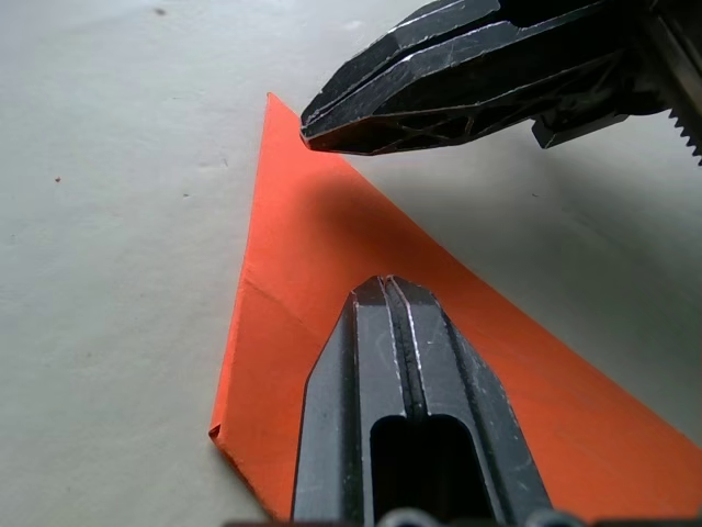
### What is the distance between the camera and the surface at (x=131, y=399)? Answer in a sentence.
The distance between the lens and the surface at (x=131, y=399) is 0.085 metres.

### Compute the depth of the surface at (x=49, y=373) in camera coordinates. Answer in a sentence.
The photo places the surface at (x=49, y=373) at a depth of 0.085 metres.

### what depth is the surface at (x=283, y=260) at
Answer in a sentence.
The distance from the camera to the surface at (x=283, y=260) is 0.108 metres.

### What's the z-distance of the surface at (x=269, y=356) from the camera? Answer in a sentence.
Relative to the camera, the surface at (x=269, y=356) sits at a depth of 0.092 metres.

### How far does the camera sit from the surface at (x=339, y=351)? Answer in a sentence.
The depth of the surface at (x=339, y=351) is 0.070 metres.

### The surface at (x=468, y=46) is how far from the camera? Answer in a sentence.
Along the camera's viewing axis, the surface at (x=468, y=46) is 0.090 metres out.

